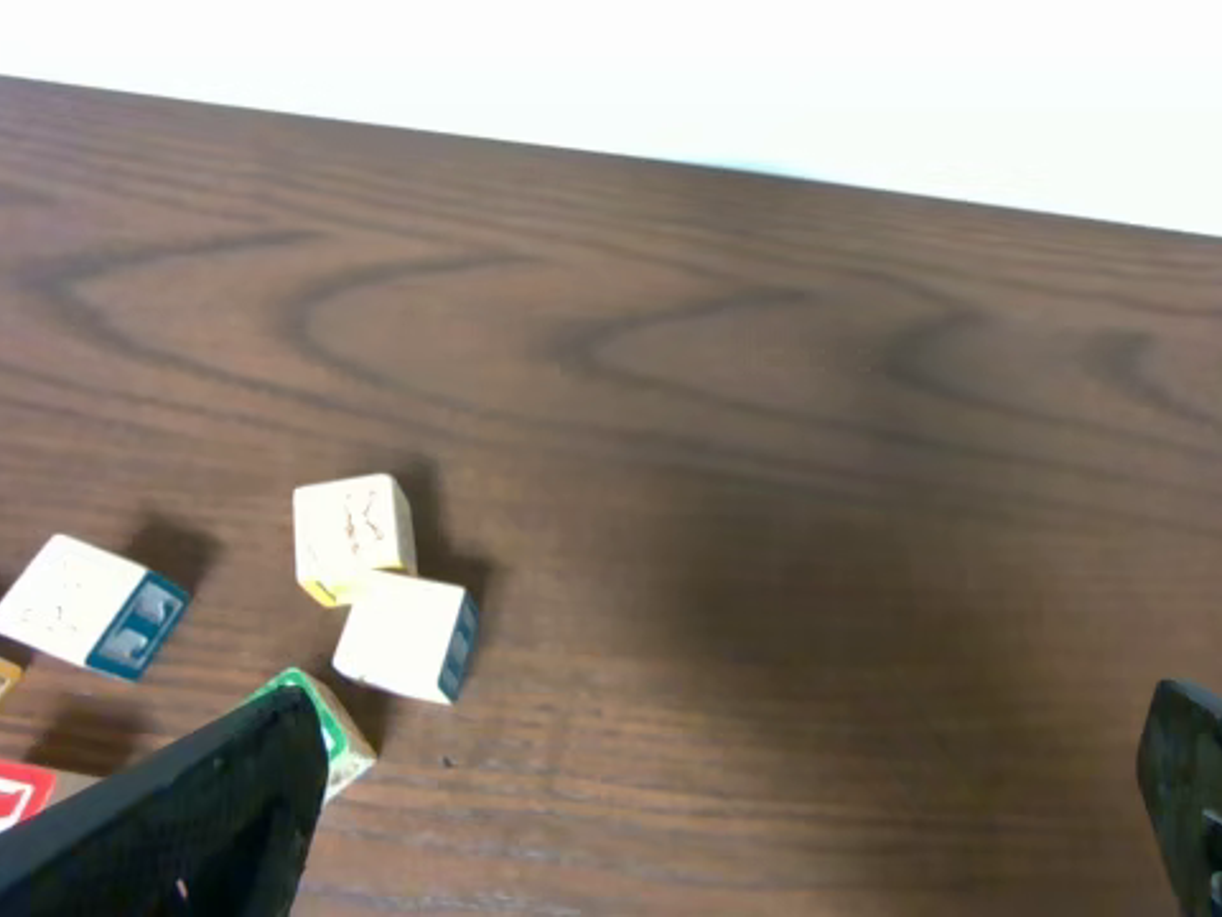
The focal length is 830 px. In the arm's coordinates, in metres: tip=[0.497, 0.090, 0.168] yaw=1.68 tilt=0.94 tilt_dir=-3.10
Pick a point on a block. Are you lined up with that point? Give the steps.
Block: at (92, 610)
Going straight down, the gripper lands at: (658, 855)
Offset right in the image ≈ -0.165 m
Offset up in the image ≈ 0.057 m
Image right, in the arm's axes = (cos(yaw), sin(yaw)) = (cos(1.68), sin(1.68)) = (-0.109, 0.994)
Image up, in the arm's axes = (-sin(yaw), cos(yaw)) = (-0.994, -0.109)
Move = offset right · image right + offset up · image up = -0.165 · (-0.109, 0.994) + 0.057 · (-0.994, -0.109) = (-0.039, -0.170) m
New position = tip + move = (0.497, 0.090) + (-0.039, -0.170) = (0.458, -0.080) m
Distance to move = √((-0.039)² + (-0.170)²) = 0.174 m
Lined up (within 0.02 m)? 0.174 ≥ 0.02, so no
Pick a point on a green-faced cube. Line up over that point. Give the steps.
Green-faced cube: at (352, 755)
Going straight down, the gripper lands at: (658, 855)
Offset right in the image ≈ -0.089 m
Offset up in the image ≈ 0.023 m
Image right, in the arm's axes = (cos(yaw), sin(yaw)) = (cos(1.68), sin(1.68)) = (-0.109, 0.994)
Image up, in the arm's axes = (-sin(yaw), cos(yaw)) = (-0.994, -0.109)
Move = offset right · image right + offset up · image up = -0.089 · (-0.109, 0.994) + 0.023 · (-0.994, -0.109) = (-0.013, -0.091) m
New position = tip + move = (0.497, 0.090) + (-0.013, -0.091) = (0.484, -0.001) m
Distance to move = √((-0.013)² + (-0.091)²) = 0.092 m
Lined up already (within 0.02 m)? 0.092 ≥ 0.02, so no
